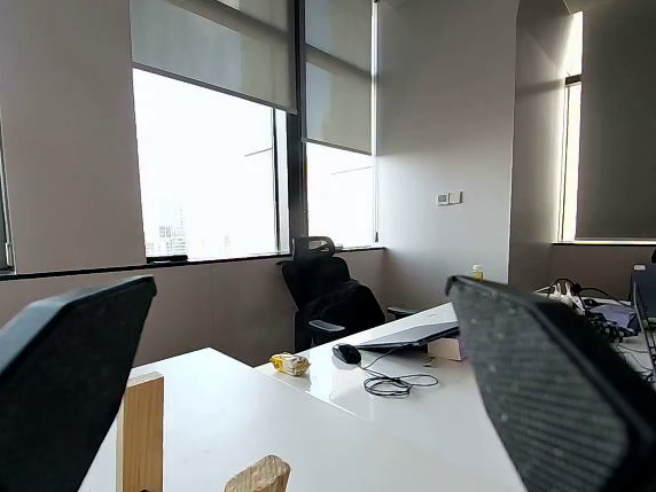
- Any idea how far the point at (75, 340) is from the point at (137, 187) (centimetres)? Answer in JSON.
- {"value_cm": 168.4}
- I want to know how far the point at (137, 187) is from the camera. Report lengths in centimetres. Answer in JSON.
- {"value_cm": 152.0}
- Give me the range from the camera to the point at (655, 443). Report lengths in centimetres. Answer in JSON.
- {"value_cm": 4.4}
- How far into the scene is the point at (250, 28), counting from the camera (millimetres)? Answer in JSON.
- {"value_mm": 2047}
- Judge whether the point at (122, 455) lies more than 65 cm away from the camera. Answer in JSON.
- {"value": false}
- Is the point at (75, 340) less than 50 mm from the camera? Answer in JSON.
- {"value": false}
